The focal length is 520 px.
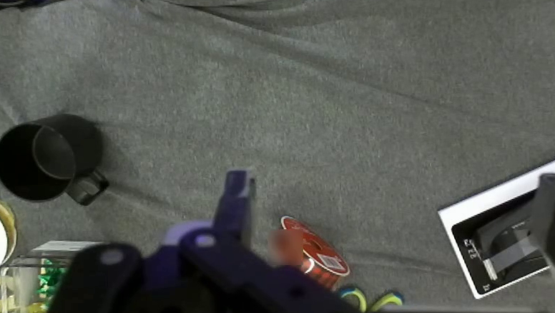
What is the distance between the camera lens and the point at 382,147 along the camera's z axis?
2.097 feet

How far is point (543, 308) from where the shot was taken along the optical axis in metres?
0.68

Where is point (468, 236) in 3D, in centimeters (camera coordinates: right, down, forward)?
(23.6, 9.8, 64.2)

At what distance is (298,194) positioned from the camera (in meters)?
0.65

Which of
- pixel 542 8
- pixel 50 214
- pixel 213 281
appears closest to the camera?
pixel 213 281

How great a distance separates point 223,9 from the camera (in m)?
0.61

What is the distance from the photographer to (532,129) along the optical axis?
2.068ft

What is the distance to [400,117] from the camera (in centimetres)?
63.2

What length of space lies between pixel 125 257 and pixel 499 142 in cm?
60.8

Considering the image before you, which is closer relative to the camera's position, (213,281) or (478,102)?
(213,281)

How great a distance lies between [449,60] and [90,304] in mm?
590

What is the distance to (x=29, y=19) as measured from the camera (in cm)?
62.7

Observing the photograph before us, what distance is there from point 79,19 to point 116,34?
0.05 metres

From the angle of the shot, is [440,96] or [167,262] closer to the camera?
[167,262]

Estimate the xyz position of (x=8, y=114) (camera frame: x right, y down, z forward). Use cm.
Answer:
(-32.3, -5.1, 64.5)

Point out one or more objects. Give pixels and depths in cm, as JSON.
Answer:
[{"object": "red ribbon spool", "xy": [330, 251], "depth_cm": 63.1}]

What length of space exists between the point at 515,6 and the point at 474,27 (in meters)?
0.05

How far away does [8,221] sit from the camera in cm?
66.3
